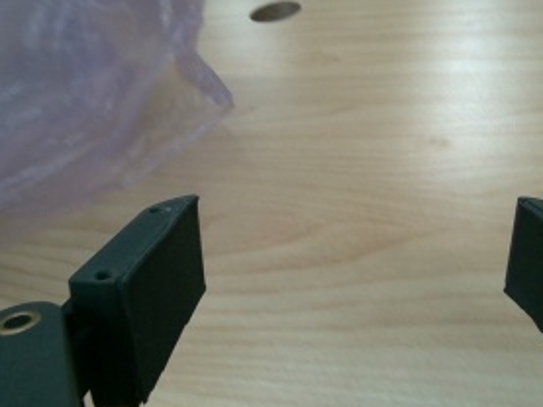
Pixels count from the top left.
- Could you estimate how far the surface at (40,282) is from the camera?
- About 22.3cm.
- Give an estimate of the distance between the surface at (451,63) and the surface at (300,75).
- About 10.5cm.
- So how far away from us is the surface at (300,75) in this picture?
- About 30.7cm.
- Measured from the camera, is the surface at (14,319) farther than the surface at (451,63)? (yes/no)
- No.
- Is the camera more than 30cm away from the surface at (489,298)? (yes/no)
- No.
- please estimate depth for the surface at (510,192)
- About 18.7cm.
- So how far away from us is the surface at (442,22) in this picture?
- About 31.6cm.
